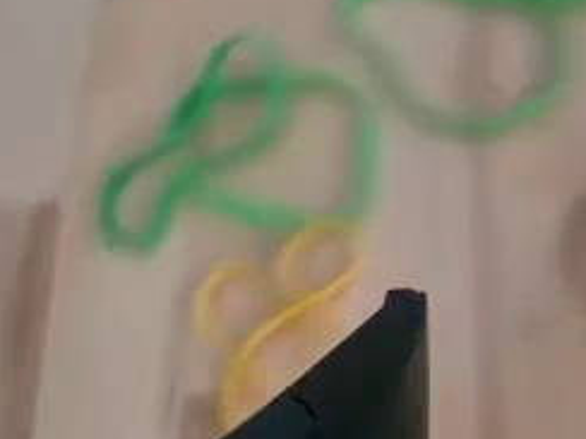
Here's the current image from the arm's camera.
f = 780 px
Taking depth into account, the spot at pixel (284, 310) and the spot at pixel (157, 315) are 3.7 cm apart.
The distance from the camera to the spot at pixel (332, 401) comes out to 7.4 cm.
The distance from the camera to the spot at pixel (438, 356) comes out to 20.0 cm.
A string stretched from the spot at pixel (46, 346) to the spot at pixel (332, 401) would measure 18.0 cm.
